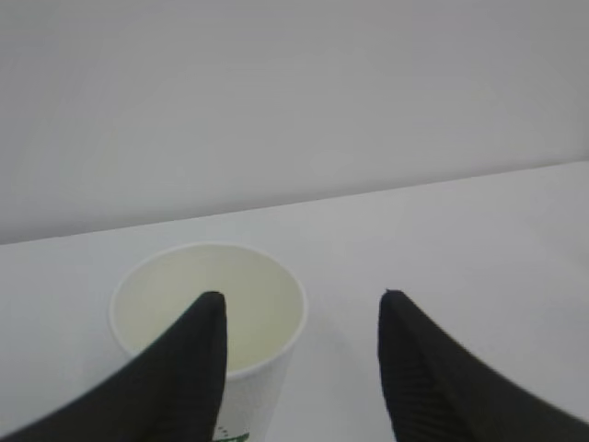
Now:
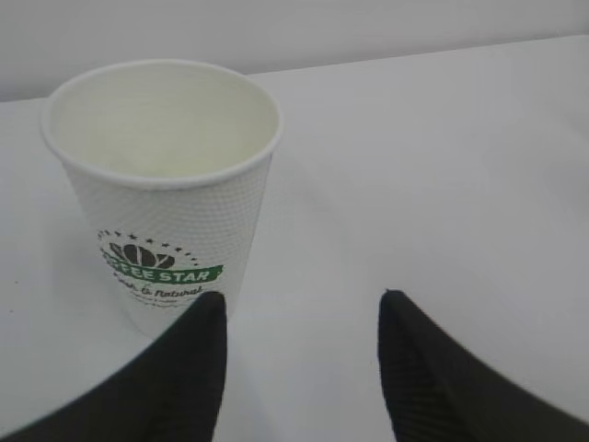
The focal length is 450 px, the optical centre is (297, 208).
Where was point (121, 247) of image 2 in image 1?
hidden
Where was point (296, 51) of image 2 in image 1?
[300, 180]
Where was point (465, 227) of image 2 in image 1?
hidden
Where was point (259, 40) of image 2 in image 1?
[266, 173]
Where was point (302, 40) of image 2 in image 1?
[305, 171]
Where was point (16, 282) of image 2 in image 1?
hidden
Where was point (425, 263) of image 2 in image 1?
hidden
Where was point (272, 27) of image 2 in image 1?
[278, 162]
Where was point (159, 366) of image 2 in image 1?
on the gripper
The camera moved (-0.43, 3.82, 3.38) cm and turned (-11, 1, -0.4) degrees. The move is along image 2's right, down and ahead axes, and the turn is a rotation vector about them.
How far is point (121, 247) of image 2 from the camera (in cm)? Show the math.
Same point in image 1: hidden, so can't triangulate
Depth ≈ 19.7 cm
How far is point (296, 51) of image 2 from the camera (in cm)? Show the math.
Same point in image 1: (300, 180)
Lens distortion: small
With the camera's turn undone = (300, 180) rotated by (11, -1, 0.4) degrees = (293, 91)
Shift in y = 91 − 51 = 40 px
Pixels from centre = 91 − 208 = -117 px
Depth = (focal length × move down − pixels from centre × move ahead) / shift = (450 × 3.82 − (-117) × 3.38) / 40 = (1719 − (-395.46)) / 40 = 2114.46 / 40 = 52.9 cm
